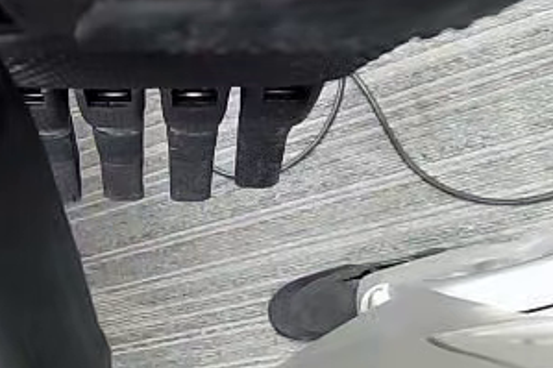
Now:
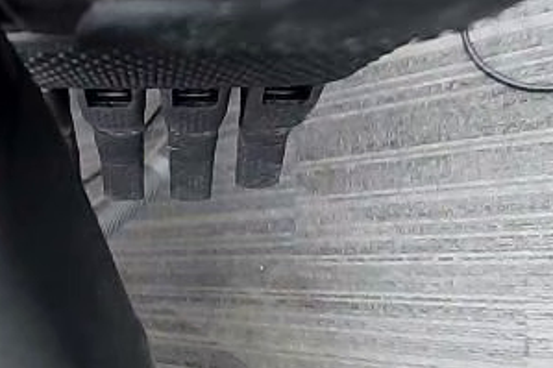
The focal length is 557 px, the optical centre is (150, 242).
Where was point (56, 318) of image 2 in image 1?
on the gripper
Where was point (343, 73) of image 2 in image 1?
on the gripper
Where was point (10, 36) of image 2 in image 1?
on the gripper
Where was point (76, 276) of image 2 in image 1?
on the gripper
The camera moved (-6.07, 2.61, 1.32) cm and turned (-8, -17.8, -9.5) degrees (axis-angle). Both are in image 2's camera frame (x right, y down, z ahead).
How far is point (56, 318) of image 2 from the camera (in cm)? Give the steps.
Match in image 1: it moves with the camera, so can't triangulate
Depth: about 6.4 cm
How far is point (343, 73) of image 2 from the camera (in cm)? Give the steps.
Match in image 1: it moves with the camera, so can't triangulate
Depth: about 9.5 cm
